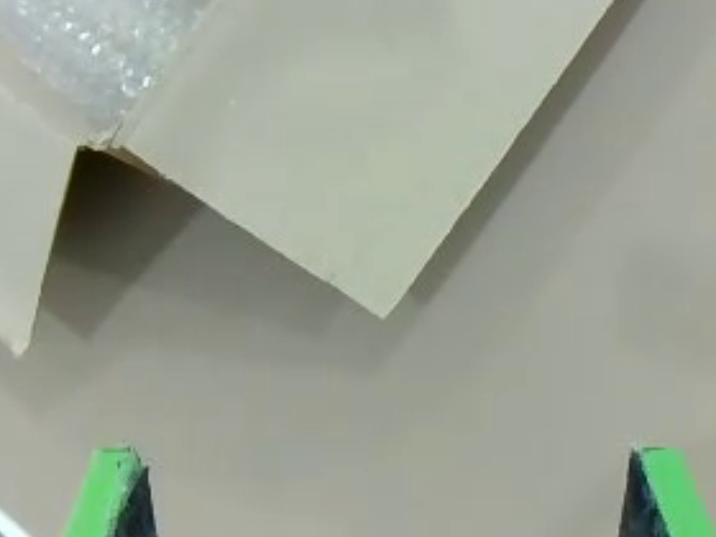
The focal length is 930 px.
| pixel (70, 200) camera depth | 42.8 cm. |
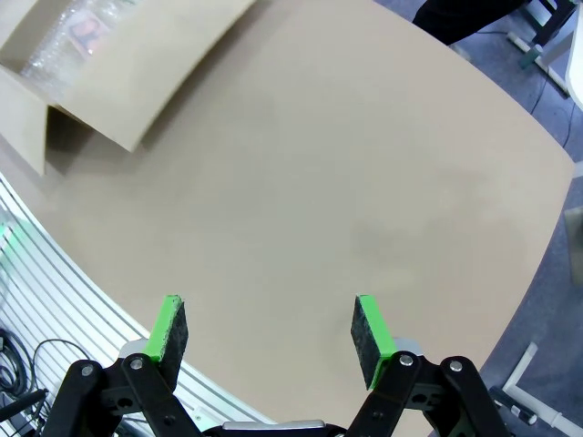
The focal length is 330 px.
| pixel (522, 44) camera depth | 128.9 cm. |
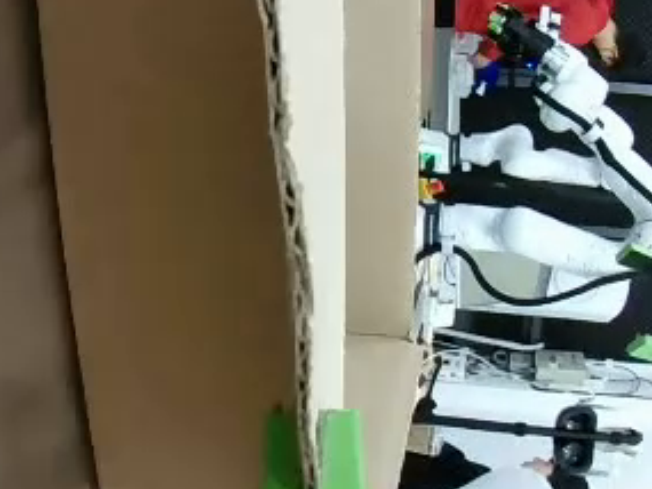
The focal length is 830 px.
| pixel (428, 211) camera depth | 209.1 cm. |
